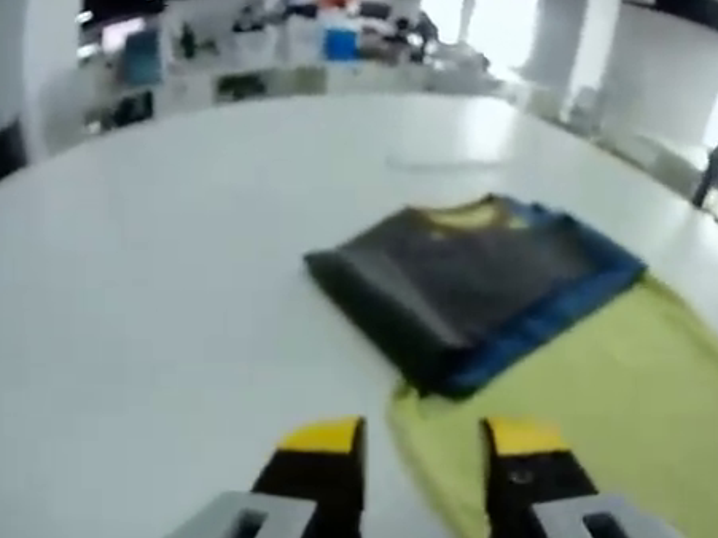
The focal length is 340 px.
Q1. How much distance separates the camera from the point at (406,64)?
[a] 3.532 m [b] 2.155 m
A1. [b] 2.155 m

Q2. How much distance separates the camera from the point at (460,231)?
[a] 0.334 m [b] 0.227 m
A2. [a] 0.334 m

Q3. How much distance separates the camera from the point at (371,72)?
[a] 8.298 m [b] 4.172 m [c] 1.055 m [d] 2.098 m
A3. [d] 2.098 m

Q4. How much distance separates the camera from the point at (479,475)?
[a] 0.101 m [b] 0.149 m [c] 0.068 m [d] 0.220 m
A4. [b] 0.149 m

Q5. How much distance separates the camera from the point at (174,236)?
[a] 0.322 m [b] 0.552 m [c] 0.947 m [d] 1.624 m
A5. [a] 0.322 m

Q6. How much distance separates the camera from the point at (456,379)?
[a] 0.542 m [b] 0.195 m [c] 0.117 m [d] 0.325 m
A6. [b] 0.195 m

